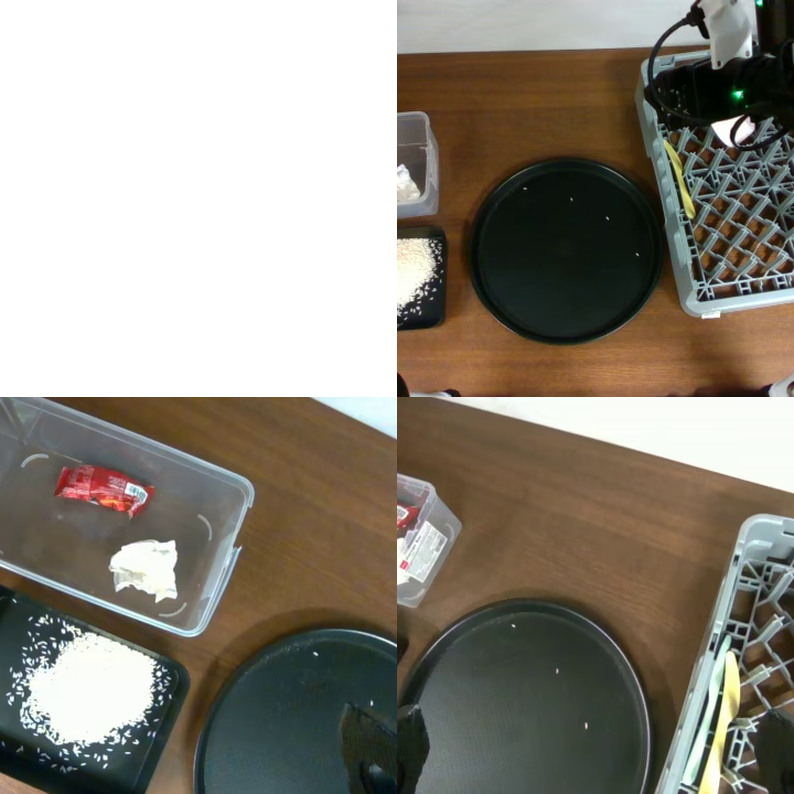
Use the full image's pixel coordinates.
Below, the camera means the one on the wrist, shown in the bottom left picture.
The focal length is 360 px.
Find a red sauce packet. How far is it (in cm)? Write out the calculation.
Pixel: (100, 487)
Edges: (60, 475), (148, 501)
Span in the image = √((148 - 60)² + (501 - 475)²) = 92 px
Actual span ≈ 11.6 cm
Depth = focal length × actual span / span in the image = 360 × 11.6 / 92 = 45.4 cm
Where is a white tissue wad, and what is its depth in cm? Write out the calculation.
Pixel: (145, 571)
Edges: (110, 571), (173, 571)
Span in the image = 173 - 110 = 63 px
Actual span ≈ 8.0 cm
Depth = focal length × actual span / span in the image = 360 × 8.0 / 63 = 45.7 cm
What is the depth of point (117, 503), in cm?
45.5
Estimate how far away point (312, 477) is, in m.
0.506
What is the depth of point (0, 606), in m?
0.447
